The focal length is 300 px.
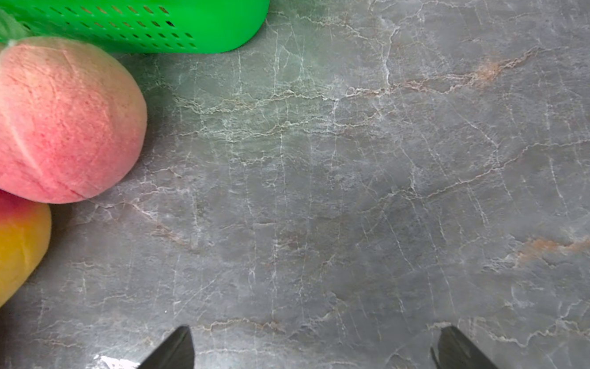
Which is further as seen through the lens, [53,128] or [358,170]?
[358,170]

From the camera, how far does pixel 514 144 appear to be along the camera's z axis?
167 mm

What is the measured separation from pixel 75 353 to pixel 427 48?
26.2 centimetres

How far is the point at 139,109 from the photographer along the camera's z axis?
0.161 metres

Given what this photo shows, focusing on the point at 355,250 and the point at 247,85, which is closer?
the point at 355,250

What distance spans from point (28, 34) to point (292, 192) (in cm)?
14.2

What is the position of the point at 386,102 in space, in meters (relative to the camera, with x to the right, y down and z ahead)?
(0.057, -0.047, 0.179)

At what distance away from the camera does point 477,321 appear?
0.152m

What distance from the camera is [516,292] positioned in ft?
0.500

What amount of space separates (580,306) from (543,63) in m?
0.132

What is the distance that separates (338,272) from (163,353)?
0.099 meters

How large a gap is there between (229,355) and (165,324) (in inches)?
1.51

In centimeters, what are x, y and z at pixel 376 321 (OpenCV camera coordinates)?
(4.4, 6.7, 15.7)

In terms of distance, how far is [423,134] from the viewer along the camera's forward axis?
0.569 feet

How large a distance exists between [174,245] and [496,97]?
0.682ft

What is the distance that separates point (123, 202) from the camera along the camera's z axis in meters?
0.184

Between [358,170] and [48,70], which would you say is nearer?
[48,70]

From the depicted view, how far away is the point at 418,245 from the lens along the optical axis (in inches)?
6.38

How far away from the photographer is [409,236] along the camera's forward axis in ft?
0.536

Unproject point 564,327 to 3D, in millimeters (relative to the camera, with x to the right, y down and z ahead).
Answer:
(139, 69, 147)

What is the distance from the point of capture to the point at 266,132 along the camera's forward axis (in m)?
0.183
